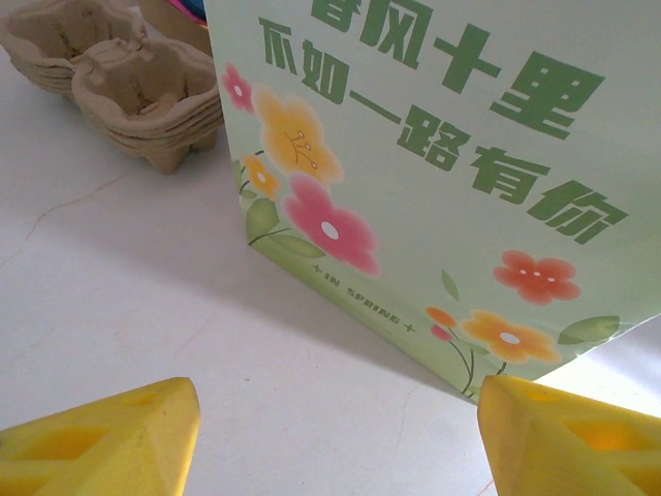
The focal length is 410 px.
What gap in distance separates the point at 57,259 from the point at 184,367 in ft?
0.436

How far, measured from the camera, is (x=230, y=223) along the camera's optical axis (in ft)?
1.086

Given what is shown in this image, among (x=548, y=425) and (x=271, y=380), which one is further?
(x=271, y=380)

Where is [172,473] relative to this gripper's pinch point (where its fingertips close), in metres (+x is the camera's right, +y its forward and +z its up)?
(-0.034, -0.011, -0.011)

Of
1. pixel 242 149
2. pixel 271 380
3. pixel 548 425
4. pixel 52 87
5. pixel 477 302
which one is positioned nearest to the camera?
pixel 548 425

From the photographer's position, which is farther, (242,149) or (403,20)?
(242,149)

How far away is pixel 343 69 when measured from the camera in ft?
0.449

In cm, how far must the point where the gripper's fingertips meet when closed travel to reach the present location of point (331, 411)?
17.6

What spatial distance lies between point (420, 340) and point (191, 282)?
0.168m

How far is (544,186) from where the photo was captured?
0.120 meters

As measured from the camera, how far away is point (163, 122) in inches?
11.56

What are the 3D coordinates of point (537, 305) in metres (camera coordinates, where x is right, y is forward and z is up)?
(0.081, 0.159, -0.023)

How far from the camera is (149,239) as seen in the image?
0.316 m

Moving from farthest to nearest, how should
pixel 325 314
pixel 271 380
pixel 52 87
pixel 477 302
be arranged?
1. pixel 52 87
2. pixel 325 314
3. pixel 271 380
4. pixel 477 302

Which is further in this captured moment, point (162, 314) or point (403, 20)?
point (162, 314)

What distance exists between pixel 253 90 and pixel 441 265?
11.3cm

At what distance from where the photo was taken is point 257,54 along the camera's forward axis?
15.8 centimetres

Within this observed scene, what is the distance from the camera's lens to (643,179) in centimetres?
10.2

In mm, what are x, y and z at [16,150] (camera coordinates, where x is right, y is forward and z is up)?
(-280, 357, 86)

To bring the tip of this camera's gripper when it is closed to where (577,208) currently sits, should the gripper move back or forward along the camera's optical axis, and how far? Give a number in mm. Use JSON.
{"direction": "forward", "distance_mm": 24}

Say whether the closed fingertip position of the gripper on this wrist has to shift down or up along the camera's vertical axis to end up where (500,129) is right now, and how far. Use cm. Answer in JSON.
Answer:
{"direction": "up", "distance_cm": 6.9}

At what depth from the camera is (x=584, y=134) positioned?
103 millimetres

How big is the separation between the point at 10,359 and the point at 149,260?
0.338 ft

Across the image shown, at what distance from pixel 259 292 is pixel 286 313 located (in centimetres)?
2.6

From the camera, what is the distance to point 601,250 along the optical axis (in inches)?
4.83

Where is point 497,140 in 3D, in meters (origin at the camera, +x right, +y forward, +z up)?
(0.049, 0.119, 0.032)
